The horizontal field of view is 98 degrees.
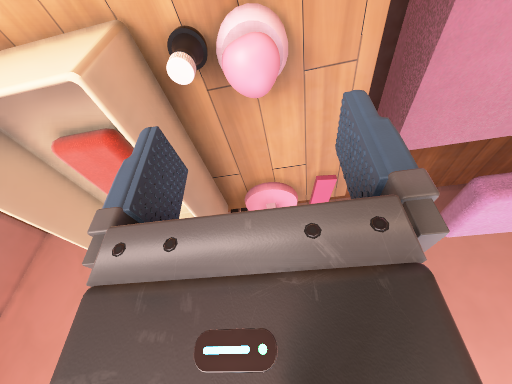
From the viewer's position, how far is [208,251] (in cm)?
6.5

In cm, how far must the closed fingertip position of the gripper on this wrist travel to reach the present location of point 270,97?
29.3

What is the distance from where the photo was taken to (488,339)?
1281mm

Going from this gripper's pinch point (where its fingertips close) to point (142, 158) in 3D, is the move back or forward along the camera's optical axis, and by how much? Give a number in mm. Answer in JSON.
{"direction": "back", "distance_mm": 22}

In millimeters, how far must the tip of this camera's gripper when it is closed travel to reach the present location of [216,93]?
293

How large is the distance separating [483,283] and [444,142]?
1.17 meters

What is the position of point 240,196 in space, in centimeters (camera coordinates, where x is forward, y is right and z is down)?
(63.4, -4.4, 1.3)

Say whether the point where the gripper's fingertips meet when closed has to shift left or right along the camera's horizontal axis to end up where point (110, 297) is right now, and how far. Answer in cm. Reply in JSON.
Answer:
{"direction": "left", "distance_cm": 3.9}

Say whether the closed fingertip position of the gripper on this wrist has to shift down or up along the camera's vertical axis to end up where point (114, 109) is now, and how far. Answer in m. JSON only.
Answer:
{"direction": "up", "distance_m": 0.063}

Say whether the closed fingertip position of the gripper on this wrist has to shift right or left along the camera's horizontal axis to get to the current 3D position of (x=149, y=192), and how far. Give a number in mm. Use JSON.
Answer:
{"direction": "left", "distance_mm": 48}

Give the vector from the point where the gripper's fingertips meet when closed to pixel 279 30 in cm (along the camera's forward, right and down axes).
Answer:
(15.6, 3.2, -17.4)

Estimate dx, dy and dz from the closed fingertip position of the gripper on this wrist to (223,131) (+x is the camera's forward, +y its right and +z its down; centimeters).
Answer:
(31.7, -6.3, -8.9)

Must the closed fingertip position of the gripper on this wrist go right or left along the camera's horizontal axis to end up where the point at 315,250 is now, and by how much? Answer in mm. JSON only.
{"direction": "right", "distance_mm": 18}

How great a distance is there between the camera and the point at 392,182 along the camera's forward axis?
2.91 inches

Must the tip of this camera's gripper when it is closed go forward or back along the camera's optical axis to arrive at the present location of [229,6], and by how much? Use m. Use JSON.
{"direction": "forward", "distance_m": 0.156}

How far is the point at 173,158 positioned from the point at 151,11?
0.28m

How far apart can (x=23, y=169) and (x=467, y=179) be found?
2538 mm

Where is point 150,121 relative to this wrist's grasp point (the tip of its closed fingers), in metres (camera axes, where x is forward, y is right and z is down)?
(0.194, -0.150, -0.070)

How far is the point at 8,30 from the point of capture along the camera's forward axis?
299 mm

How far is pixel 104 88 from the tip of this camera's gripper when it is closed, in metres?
0.21
